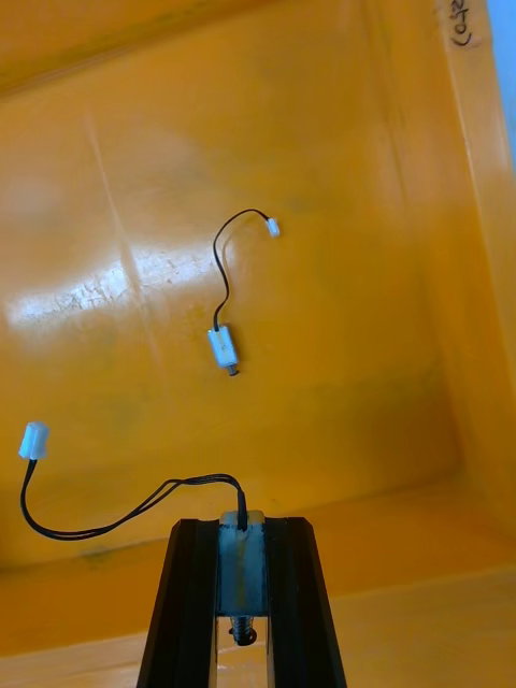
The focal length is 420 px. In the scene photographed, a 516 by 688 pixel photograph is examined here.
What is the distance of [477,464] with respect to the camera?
0.219m

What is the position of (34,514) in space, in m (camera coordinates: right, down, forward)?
(-0.133, 0.113, 0.261)

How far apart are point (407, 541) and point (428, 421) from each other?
2.52 inches

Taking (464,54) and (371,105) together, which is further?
(371,105)

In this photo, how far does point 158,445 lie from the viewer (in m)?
0.247

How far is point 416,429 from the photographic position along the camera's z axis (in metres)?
0.234

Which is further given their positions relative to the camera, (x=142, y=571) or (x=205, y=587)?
(x=142, y=571)

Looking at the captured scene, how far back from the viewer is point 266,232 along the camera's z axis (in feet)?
0.735

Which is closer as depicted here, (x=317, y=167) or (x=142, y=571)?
(x=317, y=167)

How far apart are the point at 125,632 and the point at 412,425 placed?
0.177 metres

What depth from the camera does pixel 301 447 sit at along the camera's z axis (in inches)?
9.47

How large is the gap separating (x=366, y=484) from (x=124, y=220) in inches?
7.88

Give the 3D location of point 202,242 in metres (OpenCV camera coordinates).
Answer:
(-0.024, -0.049, 0.228)

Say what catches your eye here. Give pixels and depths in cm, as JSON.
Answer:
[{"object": "white plug", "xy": [32, 441], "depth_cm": 25.2}]

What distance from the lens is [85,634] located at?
0.200 metres

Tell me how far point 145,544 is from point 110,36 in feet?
0.927

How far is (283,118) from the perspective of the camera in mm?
215

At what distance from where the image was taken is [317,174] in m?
0.218
